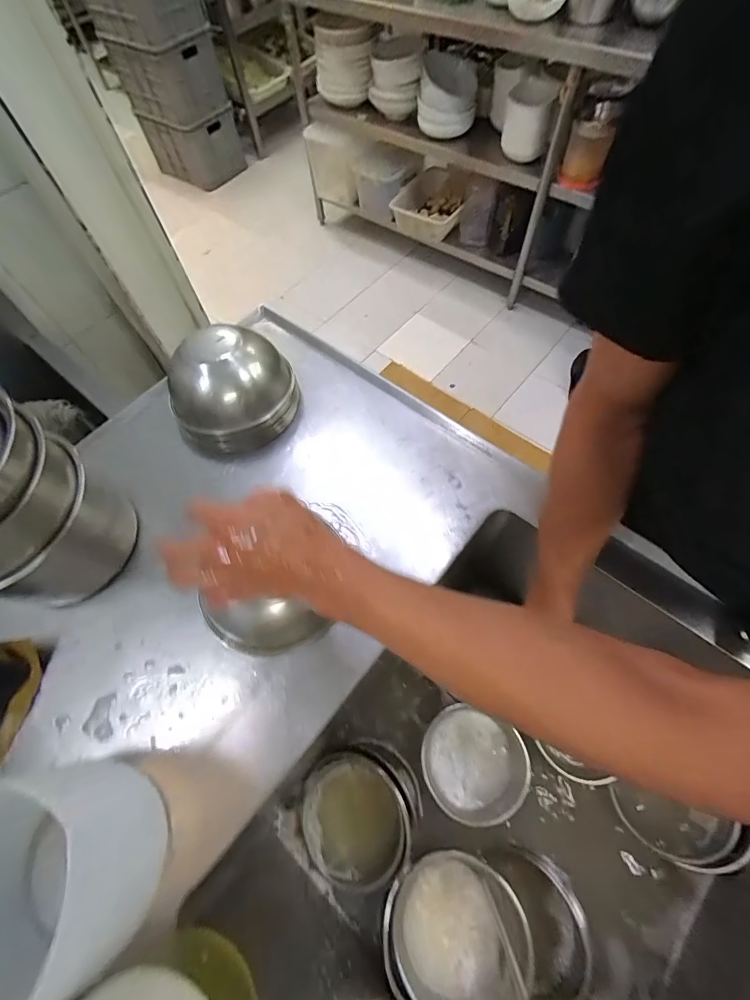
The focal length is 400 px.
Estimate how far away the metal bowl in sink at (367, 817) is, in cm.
57.8
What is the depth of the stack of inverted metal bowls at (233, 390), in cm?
53.3
